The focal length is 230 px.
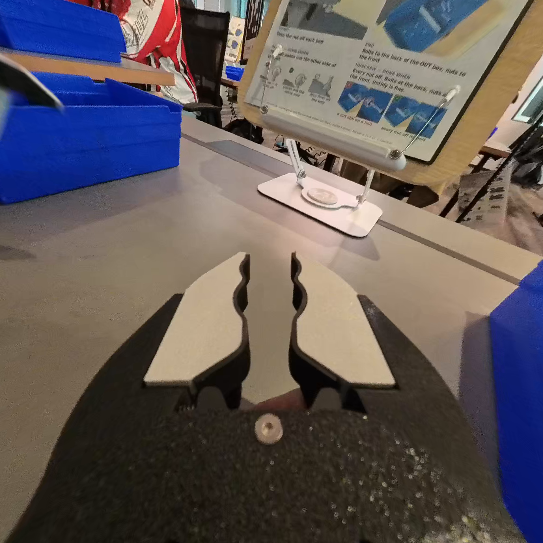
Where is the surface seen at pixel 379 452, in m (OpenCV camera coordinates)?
(0.022, 0.036, 0.046)

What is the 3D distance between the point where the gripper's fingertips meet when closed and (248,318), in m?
0.099

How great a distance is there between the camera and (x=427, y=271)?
1.123 ft

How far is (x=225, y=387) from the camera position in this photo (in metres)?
0.071

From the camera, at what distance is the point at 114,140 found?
333mm

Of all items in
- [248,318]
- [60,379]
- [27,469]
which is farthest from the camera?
[248,318]

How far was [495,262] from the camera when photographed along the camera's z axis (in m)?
0.402

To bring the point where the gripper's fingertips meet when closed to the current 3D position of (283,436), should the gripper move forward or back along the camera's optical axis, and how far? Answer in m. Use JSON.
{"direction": "back", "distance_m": 0.095}

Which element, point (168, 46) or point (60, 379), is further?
point (168, 46)

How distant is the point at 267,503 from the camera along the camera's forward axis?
40mm

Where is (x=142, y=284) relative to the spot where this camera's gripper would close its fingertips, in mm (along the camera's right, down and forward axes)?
(-129, 22, 86)

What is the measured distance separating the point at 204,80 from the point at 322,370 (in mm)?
1813

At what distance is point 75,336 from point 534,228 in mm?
4334

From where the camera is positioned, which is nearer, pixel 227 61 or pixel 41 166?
pixel 41 166

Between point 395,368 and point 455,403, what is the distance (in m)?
0.015

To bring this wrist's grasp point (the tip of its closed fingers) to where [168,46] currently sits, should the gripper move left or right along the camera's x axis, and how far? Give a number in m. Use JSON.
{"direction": "left", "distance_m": 0.444}

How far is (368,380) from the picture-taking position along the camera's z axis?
0.206ft

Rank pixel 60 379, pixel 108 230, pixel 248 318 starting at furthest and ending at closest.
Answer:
1. pixel 108 230
2. pixel 248 318
3. pixel 60 379

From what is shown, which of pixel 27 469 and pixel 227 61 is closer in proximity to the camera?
pixel 27 469

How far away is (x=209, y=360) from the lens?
68mm

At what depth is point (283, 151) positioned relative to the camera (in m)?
3.005

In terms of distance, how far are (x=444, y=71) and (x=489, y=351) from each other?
1.045ft

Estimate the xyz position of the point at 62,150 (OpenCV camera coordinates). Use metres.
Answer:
(-0.265, -0.153, 0.289)

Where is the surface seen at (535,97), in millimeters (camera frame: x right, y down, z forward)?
(1272, -839, 1097)

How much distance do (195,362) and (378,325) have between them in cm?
6.2

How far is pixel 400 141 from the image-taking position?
0.281m

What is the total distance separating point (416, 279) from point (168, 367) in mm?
346
